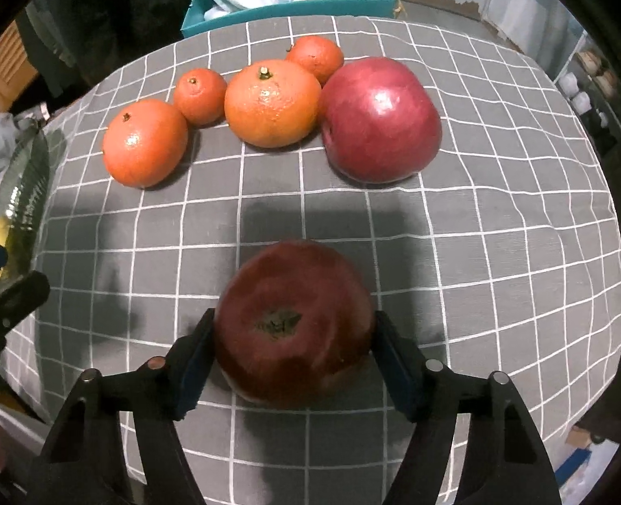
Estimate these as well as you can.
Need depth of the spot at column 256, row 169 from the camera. About 16.0cm
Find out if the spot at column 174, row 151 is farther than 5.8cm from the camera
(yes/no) Yes
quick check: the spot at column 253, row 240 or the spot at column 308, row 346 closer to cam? The spot at column 308, row 346
